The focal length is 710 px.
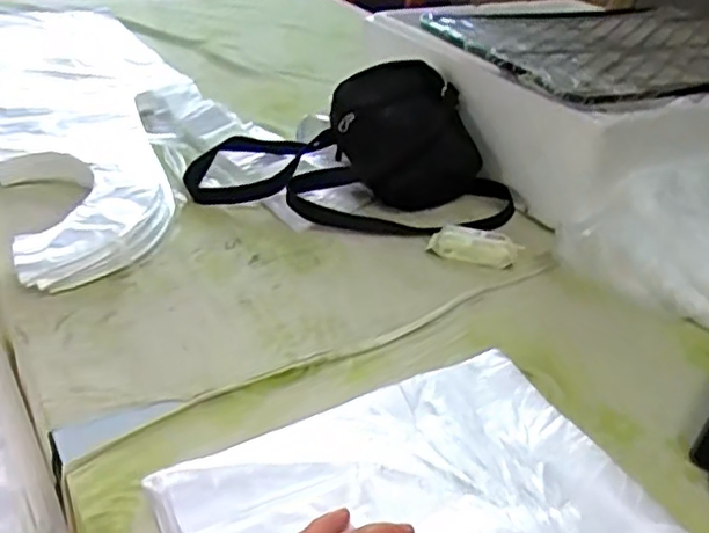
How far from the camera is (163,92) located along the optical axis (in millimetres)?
1049

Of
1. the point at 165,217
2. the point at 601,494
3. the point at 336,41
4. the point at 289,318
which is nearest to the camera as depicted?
the point at 601,494

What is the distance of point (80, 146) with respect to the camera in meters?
0.919

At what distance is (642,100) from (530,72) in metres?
0.125

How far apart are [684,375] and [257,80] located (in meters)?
0.807

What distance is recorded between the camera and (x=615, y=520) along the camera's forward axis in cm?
49.1

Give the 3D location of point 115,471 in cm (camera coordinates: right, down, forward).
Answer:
(-17.4, 14.9, 51.4)

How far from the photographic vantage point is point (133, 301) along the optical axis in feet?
2.236

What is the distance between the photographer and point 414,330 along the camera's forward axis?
0.667 meters

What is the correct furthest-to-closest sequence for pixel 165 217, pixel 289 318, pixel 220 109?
pixel 220 109 → pixel 165 217 → pixel 289 318

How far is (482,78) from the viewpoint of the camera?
33.97 inches

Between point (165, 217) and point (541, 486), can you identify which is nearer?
point (541, 486)

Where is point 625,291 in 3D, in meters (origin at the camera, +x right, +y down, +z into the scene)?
(0.274, 0.025, 0.718)

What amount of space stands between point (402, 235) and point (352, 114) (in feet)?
0.585

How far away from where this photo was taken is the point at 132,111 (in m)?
1.031

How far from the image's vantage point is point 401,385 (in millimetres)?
585

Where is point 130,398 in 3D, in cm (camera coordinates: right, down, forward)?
(-18.3, 10.7, 57.9)

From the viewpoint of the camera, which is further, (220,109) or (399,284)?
(220,109)

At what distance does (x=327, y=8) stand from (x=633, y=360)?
2.864ft

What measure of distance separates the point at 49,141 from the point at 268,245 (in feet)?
1.148

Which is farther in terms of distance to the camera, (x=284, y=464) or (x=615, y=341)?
(x=615, y=341)

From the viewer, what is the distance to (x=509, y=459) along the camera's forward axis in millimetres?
530

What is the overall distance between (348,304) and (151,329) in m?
0.187
